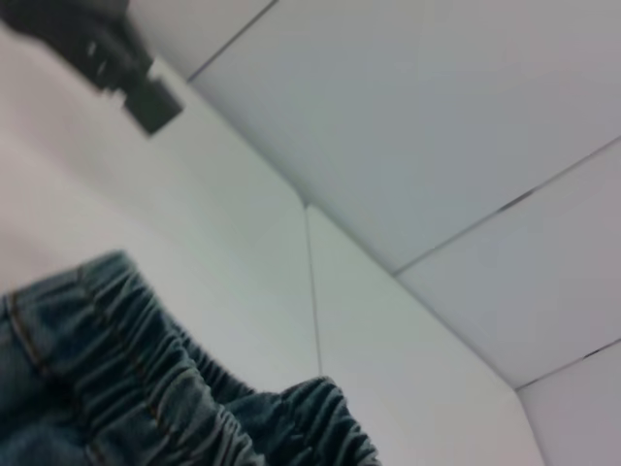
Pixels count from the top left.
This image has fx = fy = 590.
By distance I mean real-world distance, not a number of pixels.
[INFO] line length the point at [471, 71] to the point at [49, 149]: 0.440 meters
[INFO] lens-to-point at [417, 408] distance: 0.656 meters
[INFO] range the point at [190, 37] to the point at [320, 86]: 0.144 meters
[INFO] distance from camera to the point at [445, 224]: 0.774 meters
[INFO] farther of the point at [320, 86] and the point at [49, 149]: the point at [320, 86]
[INFO] distance camera to the point at [335, 92]: 0.648 meters
[INFO] the point at [471, 71] distance from lens: 0.641 meters
